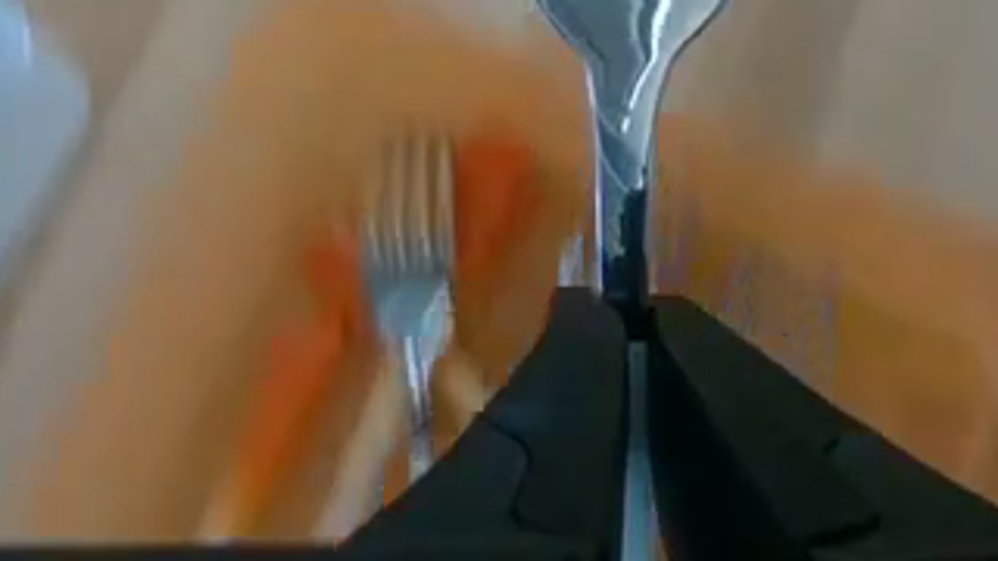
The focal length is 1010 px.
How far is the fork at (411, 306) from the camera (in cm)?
24.6
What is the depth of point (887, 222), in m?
0.244
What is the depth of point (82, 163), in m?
0.257
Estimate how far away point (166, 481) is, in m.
0.242
